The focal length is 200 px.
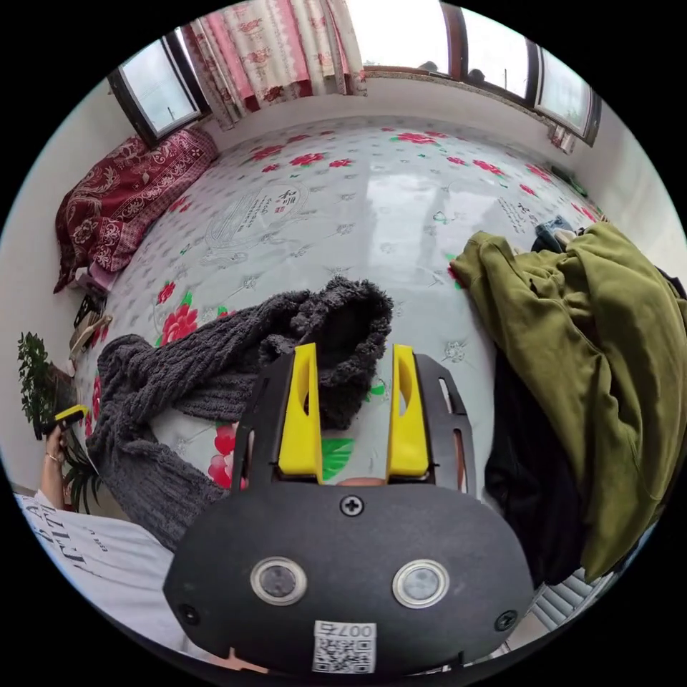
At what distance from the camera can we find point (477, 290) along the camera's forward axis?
0.30m

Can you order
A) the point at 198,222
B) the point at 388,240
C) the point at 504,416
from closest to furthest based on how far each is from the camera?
the point at 504,416 → the point at 388,240 → the point at 198,222

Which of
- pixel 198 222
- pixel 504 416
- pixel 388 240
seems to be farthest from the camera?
pixel 198 222

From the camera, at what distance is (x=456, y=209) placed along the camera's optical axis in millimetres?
427

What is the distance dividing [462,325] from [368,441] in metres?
0.26

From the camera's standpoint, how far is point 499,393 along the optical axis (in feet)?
0.89

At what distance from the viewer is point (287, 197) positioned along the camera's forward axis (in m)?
0.53

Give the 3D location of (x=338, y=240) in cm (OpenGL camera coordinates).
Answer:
(-1.4, 25.4, -42.4)

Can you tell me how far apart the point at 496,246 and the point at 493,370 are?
219 mm

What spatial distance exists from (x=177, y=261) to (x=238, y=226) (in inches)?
10.47

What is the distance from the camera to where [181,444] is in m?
0.31

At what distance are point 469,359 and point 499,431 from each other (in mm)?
133

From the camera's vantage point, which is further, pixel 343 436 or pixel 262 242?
pixel 262 242

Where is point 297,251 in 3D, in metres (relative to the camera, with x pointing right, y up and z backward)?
(-0.111, 0.229, -0.429)

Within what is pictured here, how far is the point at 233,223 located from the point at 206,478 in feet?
2.31

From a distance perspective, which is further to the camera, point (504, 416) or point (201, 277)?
point (201, 277)

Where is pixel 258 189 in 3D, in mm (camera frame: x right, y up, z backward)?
(-331, 613, -584)

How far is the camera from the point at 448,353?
31.3 centimetres

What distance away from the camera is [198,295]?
435 millimetres

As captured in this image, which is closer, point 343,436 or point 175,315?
point 343,436

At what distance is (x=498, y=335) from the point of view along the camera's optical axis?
0.28 metres

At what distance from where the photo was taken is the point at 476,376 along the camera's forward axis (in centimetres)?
29.5

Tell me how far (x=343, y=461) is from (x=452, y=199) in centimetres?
71.4
